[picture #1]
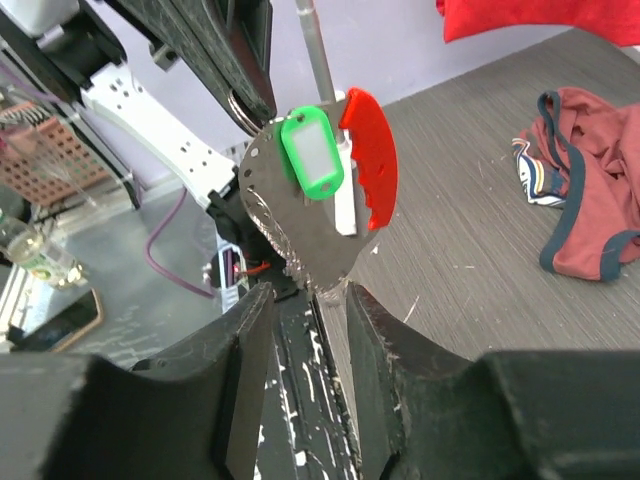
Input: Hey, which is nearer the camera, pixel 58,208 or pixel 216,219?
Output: pixel 216,219
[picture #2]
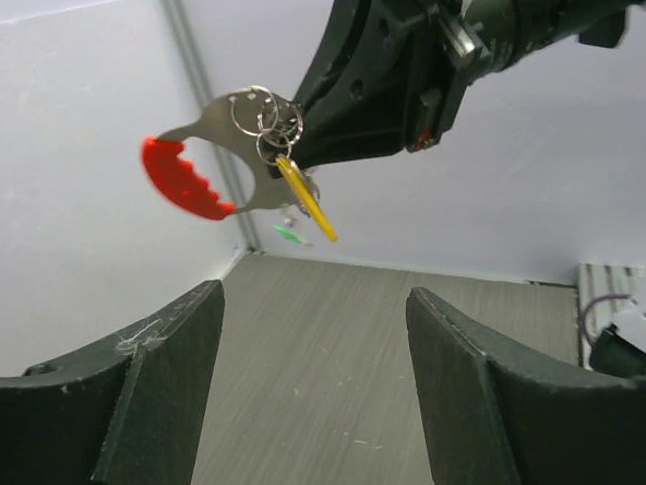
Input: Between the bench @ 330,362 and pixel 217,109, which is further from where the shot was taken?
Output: bench @ 330,362
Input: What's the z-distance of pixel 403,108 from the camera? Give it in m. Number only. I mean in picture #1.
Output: 0.737
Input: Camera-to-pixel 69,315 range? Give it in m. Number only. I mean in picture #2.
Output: 0.677
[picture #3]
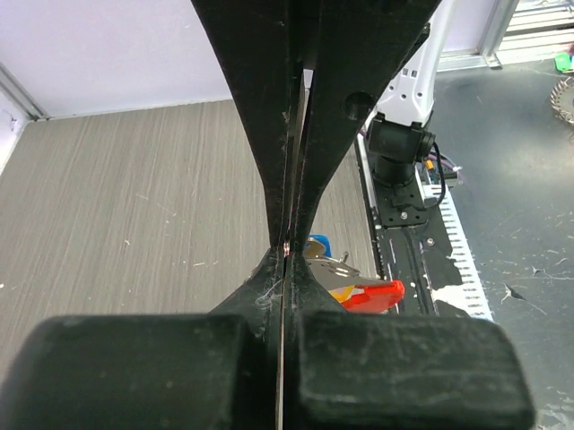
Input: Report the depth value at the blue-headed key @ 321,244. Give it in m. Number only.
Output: 0.170
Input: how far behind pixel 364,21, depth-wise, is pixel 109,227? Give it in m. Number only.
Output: 0.528
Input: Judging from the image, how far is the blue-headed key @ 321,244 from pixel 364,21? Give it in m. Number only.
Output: 0.113
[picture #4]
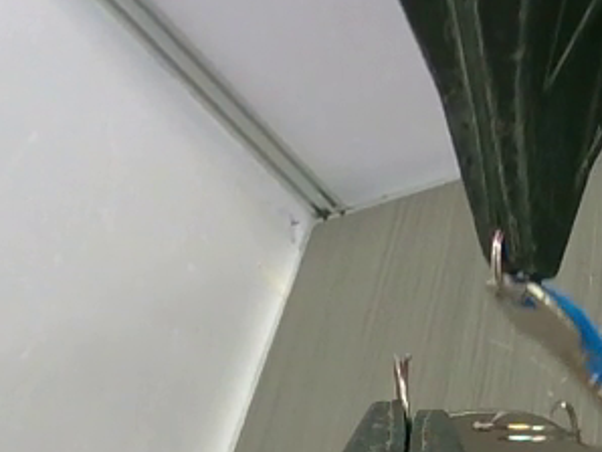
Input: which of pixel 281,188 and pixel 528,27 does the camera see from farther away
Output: pixel 281,188
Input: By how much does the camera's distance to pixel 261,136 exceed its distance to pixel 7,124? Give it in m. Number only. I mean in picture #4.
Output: 0.210
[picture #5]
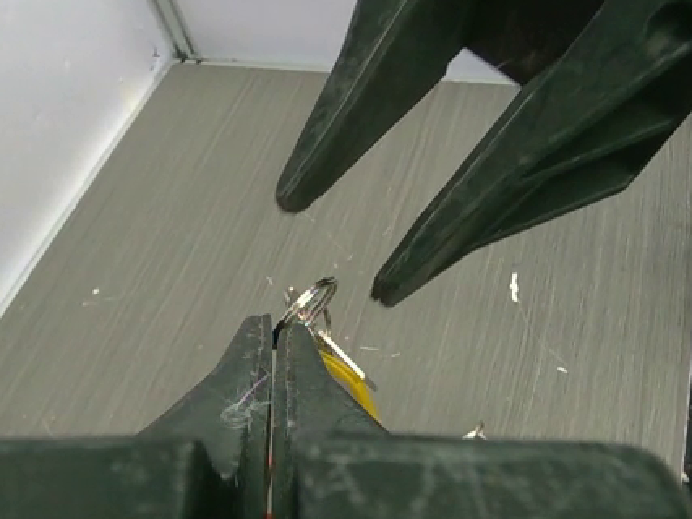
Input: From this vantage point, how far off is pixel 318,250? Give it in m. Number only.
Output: 0.686
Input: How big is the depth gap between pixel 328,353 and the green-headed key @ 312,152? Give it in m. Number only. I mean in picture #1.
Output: 0.322
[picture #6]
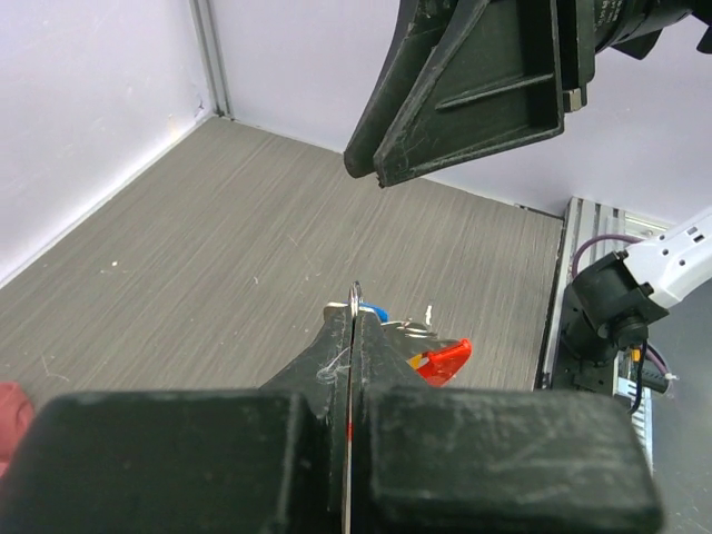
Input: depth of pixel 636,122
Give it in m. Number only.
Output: 0.640
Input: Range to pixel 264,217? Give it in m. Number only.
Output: 0.701
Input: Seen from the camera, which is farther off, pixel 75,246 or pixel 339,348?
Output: pixel 75,246
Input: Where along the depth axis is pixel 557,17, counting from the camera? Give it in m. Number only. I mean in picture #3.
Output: 0.758
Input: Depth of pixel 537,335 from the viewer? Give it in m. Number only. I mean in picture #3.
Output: 0.434
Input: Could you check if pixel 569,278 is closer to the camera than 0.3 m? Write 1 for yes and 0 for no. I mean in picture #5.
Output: 0
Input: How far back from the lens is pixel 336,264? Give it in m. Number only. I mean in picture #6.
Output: 0.645
